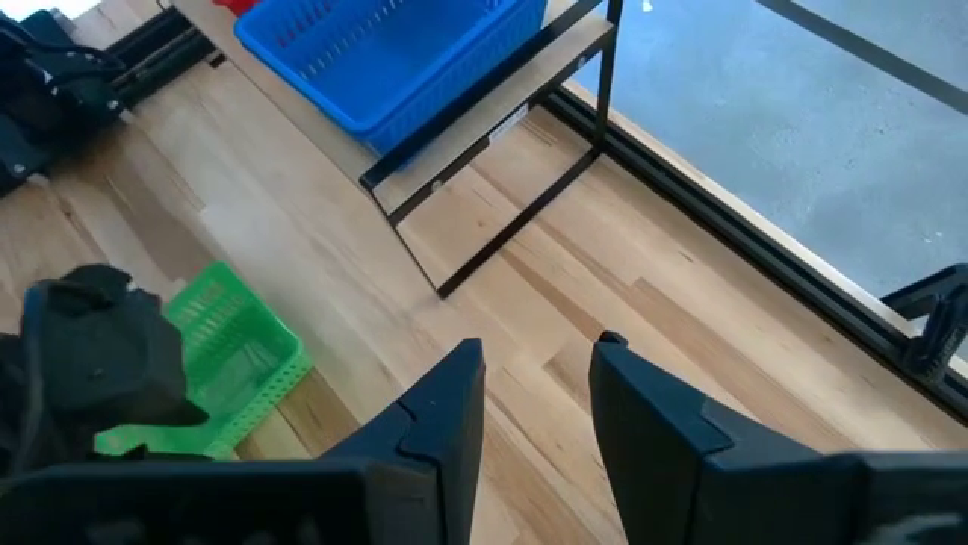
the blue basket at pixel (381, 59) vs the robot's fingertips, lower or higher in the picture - higher
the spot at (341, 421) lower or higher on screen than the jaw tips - lower
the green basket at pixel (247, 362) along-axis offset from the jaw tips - 0.27 m
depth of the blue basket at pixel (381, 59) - 0.32 m
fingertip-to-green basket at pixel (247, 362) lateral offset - left: 0.22 m
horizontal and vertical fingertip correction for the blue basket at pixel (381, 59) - left: 0.09 m / up: 0.07 m
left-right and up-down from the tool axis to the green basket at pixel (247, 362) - left: 0.22 m / down: 0.16 m
